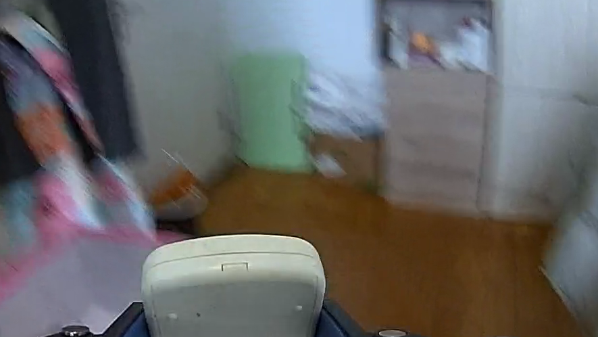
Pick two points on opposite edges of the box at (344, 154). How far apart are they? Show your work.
True size ~ 21.5 cm
Edge pixels: (343, 182), (346, 138)
Size in the image = sqrt((346 - 343)**2 + (182 - 138)**2) = 44 px
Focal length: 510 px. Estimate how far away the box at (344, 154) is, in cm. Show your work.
Depth = focal length * true size / size in the image = 510 * 21.5 / 44 = 249.2 cm
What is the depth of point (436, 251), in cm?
182.6
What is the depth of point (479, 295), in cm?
155.4
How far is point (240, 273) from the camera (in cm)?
11.8
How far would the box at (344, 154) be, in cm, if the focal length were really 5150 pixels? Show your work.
Depth = focal length * true size / size in the image = 5150 * 21.5 / 44 = 2516.5 cm
